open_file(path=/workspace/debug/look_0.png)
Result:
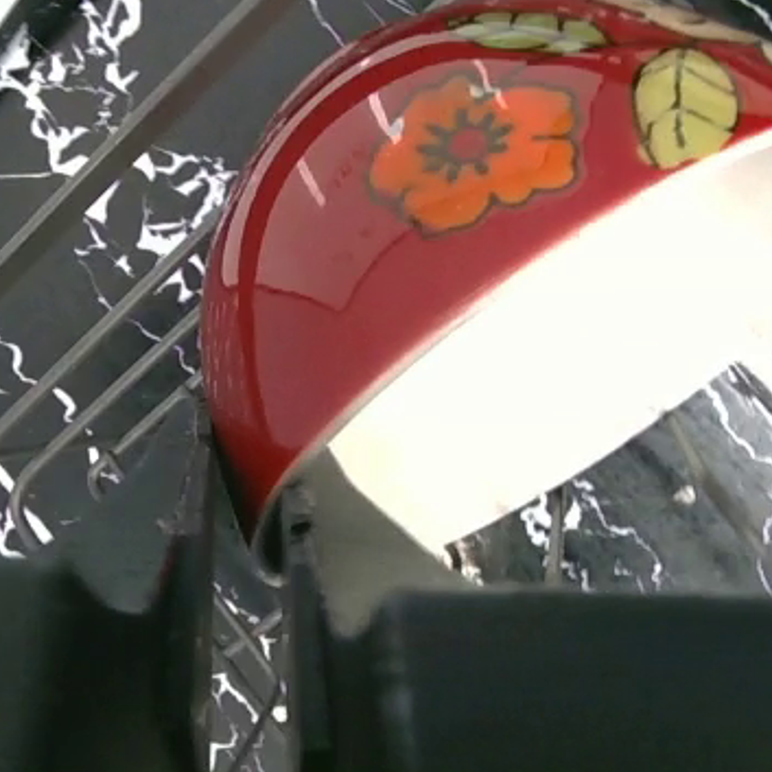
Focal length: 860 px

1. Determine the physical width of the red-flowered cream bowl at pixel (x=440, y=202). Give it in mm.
92
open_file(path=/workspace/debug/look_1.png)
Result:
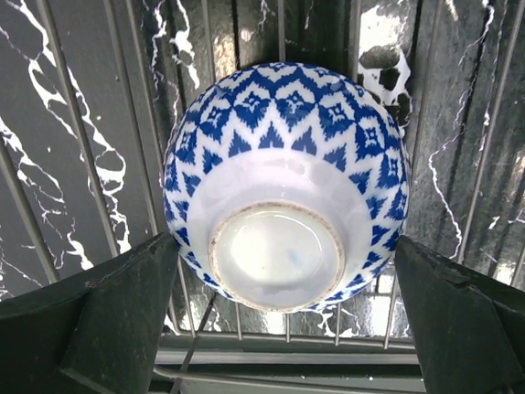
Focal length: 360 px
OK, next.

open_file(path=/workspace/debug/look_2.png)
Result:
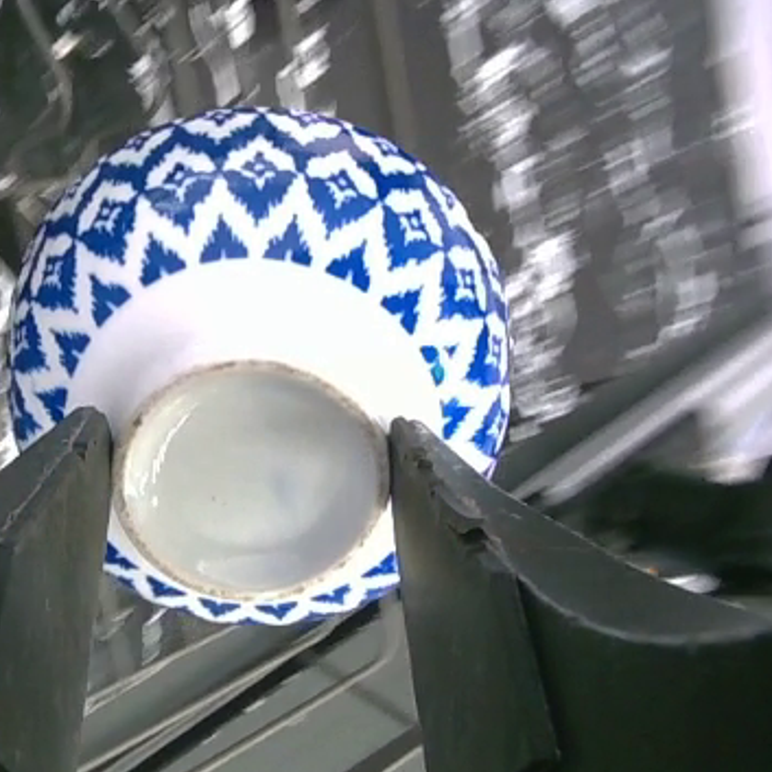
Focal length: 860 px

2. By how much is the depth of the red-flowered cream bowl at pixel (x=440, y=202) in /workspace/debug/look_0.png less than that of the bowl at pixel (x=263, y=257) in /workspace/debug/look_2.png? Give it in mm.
41
